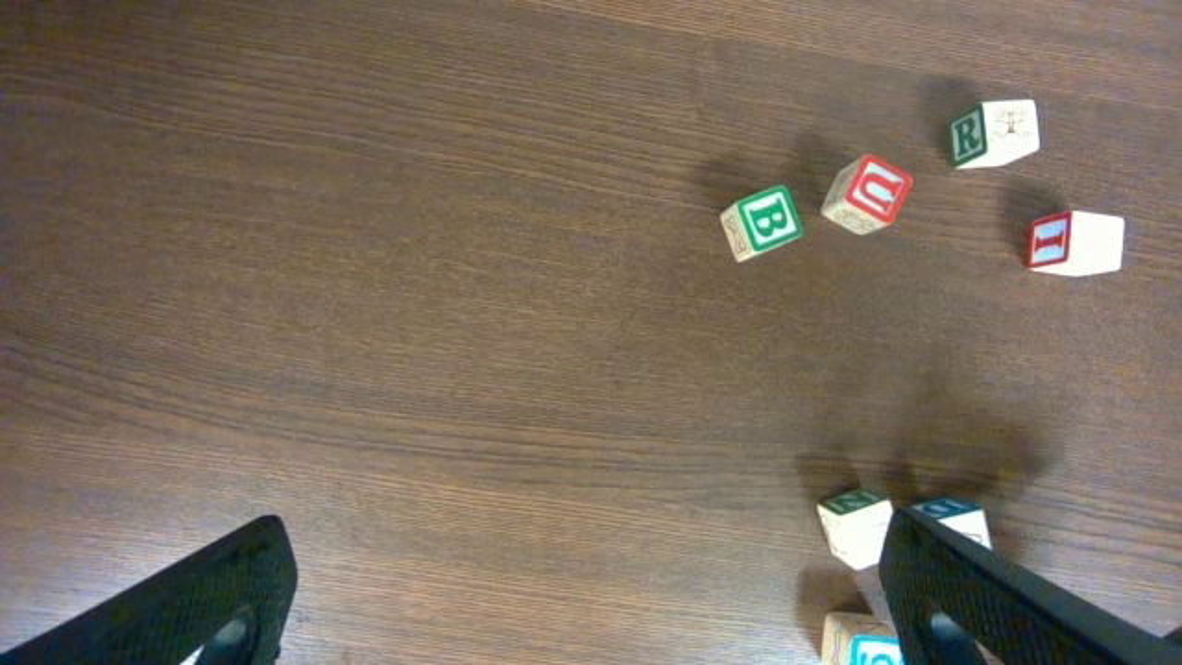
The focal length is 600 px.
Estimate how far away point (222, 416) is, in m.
0.327
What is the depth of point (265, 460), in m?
0.327
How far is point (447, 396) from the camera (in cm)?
33.5
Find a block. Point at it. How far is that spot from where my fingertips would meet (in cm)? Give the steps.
Where the fingertips would meet: pixel (586, 546), depth ≈ 9.5 cm
Block: pixel (872, 183), depth ≈ 32.3 cm
Ahead = object depth − fingertip depth = 32.3 − 9.5 = 22.8 cm
Right of the fingertips ≈ 15.3 cm
Down from the fingertips ≈ -11.5 cm
Straight-line distance = √(ahead² + right² + down²) = √(22.8² + 15.3² + (-11.5)²) = 29.8 cm
